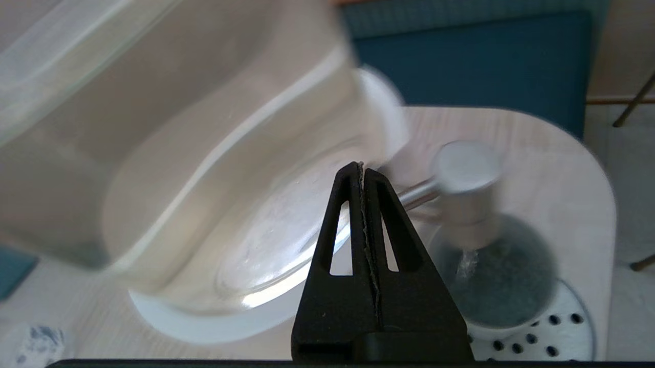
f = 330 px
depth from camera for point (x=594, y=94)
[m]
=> 1.183m
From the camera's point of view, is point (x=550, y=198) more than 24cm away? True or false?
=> True
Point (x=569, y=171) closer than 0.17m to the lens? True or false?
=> False
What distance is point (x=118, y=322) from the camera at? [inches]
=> 22.8in
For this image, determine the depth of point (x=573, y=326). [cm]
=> 26.2cm
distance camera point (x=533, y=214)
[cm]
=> 37.0cm
